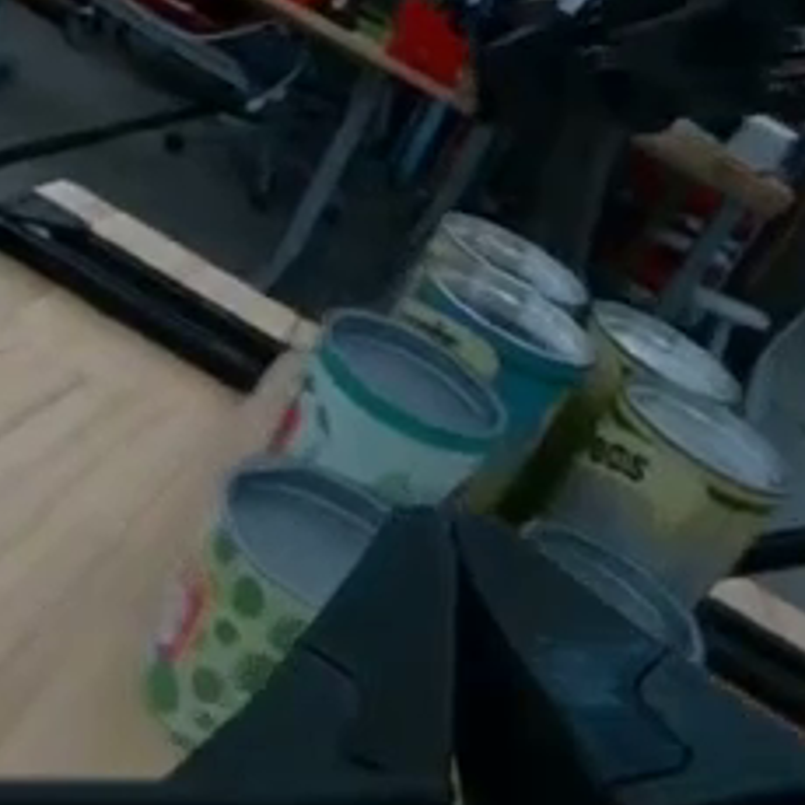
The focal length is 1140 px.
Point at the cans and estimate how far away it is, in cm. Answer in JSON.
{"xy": [386, 439], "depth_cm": 31.7}
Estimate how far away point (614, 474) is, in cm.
37.3
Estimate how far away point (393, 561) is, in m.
0.090
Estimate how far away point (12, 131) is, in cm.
352.1
